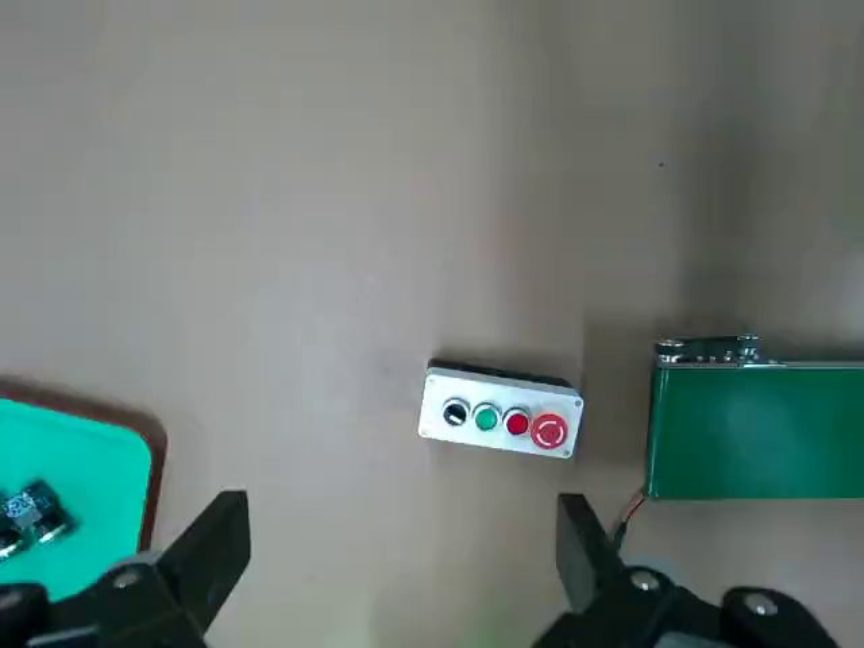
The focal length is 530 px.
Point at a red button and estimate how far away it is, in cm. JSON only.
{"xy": [550, 428], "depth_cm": 54.2}
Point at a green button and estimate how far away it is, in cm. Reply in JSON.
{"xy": [488, 417], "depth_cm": 55.2}
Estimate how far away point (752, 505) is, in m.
0.655
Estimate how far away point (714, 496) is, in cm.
57.9
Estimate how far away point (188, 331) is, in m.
0.613
